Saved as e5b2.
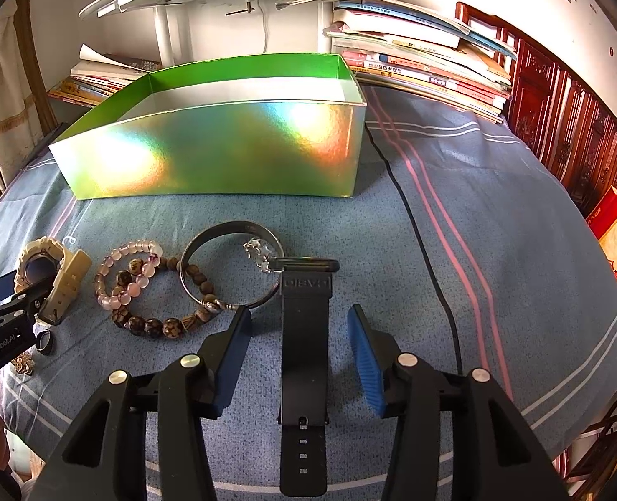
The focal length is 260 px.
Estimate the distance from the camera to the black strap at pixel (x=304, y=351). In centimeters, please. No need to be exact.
10
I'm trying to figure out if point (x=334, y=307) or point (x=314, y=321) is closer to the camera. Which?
point (x=314, y=321)
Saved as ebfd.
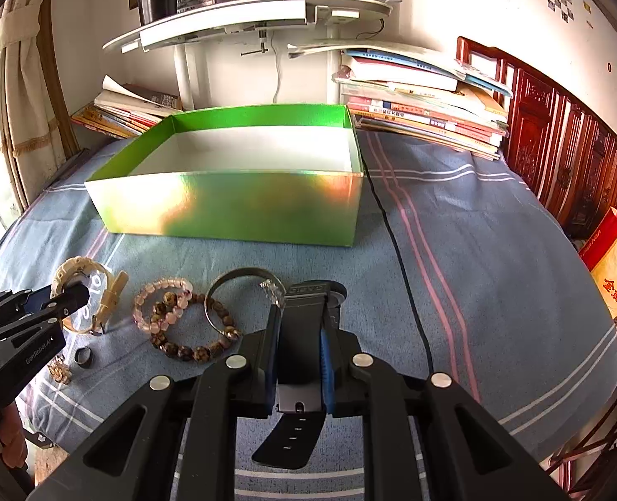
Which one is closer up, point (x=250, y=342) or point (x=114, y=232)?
point (x=250, y=342)
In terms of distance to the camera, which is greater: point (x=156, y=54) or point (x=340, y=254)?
point (x=156, y=54)
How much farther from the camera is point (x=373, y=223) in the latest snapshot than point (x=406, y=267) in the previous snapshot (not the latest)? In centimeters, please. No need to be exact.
10
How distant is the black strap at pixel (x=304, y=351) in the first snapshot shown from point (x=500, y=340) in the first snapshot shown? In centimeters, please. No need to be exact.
12
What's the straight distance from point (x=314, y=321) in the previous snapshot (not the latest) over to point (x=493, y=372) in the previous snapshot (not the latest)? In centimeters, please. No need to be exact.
11
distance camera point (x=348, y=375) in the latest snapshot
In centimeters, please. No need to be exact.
7
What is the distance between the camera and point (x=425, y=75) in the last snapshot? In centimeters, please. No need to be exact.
30
